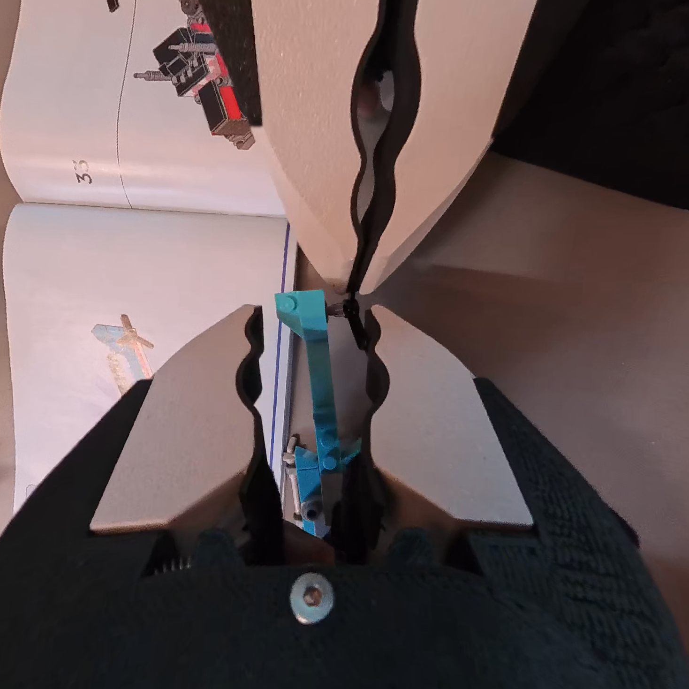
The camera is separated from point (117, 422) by 77 millimetres.
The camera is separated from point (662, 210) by 175 millimetres.
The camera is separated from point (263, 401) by 171 millimetres.
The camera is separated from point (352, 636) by 47 millimetres.
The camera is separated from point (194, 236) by 162 millimetres.
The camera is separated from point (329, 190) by 96 millimetres.
